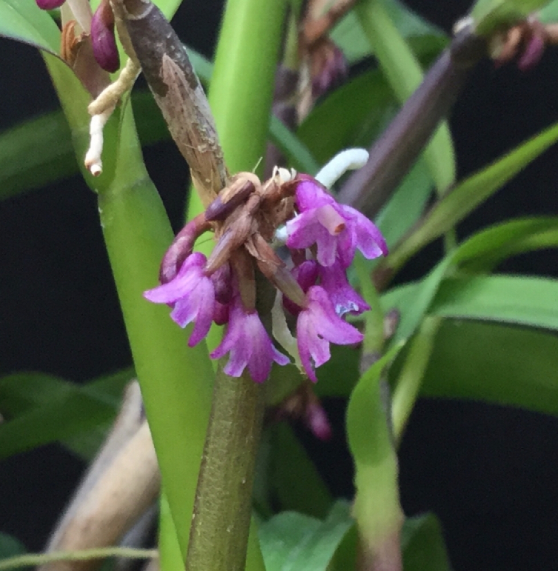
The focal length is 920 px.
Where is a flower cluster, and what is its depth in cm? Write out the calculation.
Position in the image: (293, 280)
Edges: (172, 316), (372, 224)
Size in pixels = √((372 - 172)² + (316 - 224)²) = 220 px
Physical size ≈ 2.8 cm
Depth = focal length × physical size / size in pixels = 920 × 2.8 / 220 = 11.7 cm
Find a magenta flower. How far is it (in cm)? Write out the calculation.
Position in the image: (331, 227)
Edges: (296, 202), (385, 254)
Size in pixels = √((385 - 296)² + (254 - 202)²) = 103 px
Physical size ≈ 1.3 cm
Depth = focal length × physical size / size in pixels = 920 × 1.3 / 103 = 11.6 cm
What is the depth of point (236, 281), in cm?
12.0
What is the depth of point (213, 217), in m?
0.116
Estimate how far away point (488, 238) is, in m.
0.198
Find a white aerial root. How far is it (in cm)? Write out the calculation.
Position in the image: (105, 113)
Edges: (85, 167), (129, 58)
Size in pixels = √((129 - 85)² + (167 - 58)²) = 118 px
Physical size ≈ 1.6 cm
Depth = focal length × physical size / size in pixels = 920 × 1.6 / 118 = 12.5 cm
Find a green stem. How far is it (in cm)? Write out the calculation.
Position in the image: (148, 321)
Edges: (63, 64), (183, 557)
Size in pixels = √((183 - 63)² + (557 - 64)²) = 507 px
Physical size ≈ 8.3 cm
Depth = focal length × physical size / size in pixels = 920 × 8.3 / 507 = 15.1 cm
